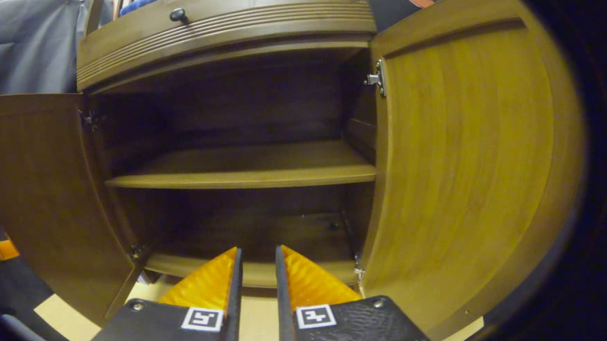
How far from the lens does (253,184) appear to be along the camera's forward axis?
310mm

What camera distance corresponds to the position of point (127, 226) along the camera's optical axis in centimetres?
36.3

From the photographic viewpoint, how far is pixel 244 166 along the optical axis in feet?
1.235

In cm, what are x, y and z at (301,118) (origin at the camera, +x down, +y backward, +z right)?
(-15.5, -56.4, -0.2)

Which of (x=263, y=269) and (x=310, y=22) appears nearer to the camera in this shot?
(x=310, y=22)

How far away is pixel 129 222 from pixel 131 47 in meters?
0.420

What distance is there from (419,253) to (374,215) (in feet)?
0.470

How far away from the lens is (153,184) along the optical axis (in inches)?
11.88

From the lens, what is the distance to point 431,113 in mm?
170

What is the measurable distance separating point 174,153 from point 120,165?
15.7cm

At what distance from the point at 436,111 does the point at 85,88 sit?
0.521 meters

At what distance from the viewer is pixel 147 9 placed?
0.197m

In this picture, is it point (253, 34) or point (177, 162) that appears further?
point (177, 162)

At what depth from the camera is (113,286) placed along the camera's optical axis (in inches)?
10.36

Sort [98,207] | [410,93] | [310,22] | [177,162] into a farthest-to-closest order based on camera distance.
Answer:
[177,162]
[98,207]
[310,22]
[410,93]

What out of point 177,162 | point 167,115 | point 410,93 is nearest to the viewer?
point 410,93

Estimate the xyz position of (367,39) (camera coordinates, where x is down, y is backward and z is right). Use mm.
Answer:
(-195, -242, 99)

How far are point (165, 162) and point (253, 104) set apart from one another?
11.08 inches

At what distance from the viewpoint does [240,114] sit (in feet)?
1.799

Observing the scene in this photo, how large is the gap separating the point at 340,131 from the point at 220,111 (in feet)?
1.076

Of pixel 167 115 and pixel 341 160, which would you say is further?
pixel 167 115

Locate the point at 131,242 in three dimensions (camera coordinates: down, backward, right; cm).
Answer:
(20.0, -36.7, -38.0)

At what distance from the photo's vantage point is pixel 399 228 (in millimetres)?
254
